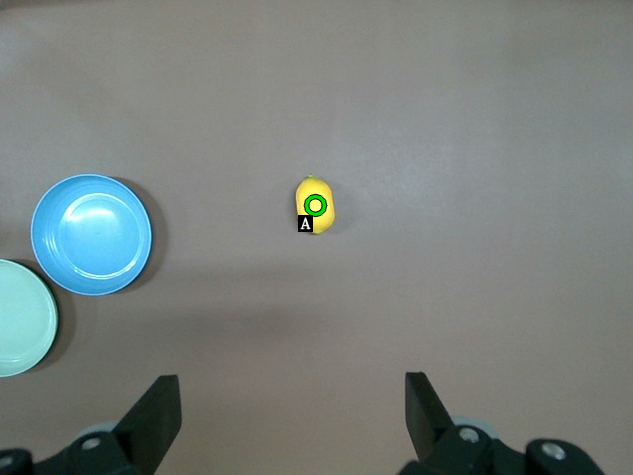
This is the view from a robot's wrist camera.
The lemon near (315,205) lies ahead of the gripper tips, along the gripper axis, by 42 cm.
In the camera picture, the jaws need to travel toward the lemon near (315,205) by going up.
